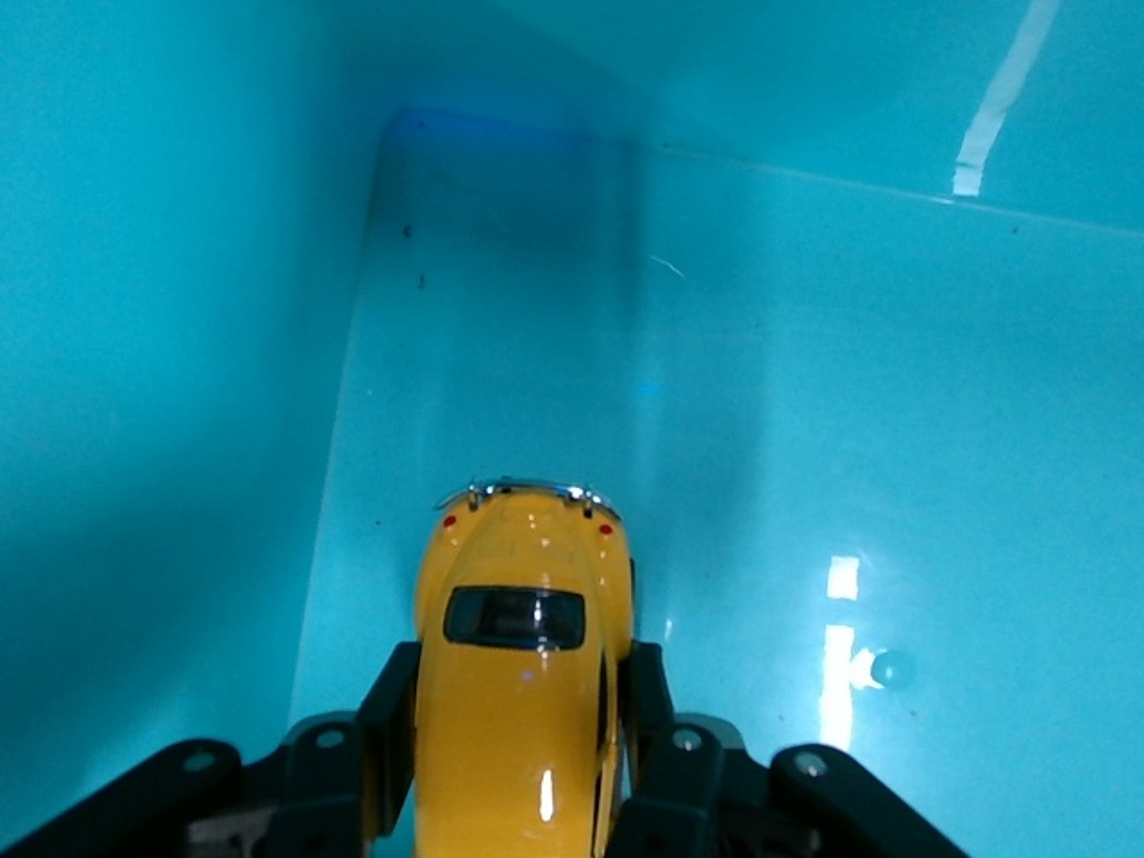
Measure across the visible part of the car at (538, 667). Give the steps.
True size ≈ 3.9 cm
Endpoints: (420, 667), (619, 667)
Size in pixels = 619 − 420 = 199 px
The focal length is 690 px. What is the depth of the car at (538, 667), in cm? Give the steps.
Distance from the camera = focal length × true size ÷ size in pixels = 690 × 3.9 ÷ 199 = 13.5 cm
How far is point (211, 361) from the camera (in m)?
0.14
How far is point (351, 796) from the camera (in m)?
0.10
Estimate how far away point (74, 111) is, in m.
0.10
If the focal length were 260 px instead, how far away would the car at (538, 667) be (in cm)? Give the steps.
Distance from the camera = focal length × true size ÷ size in pixels = 260 × 3.9 ÷ 199 = 5.1 cm
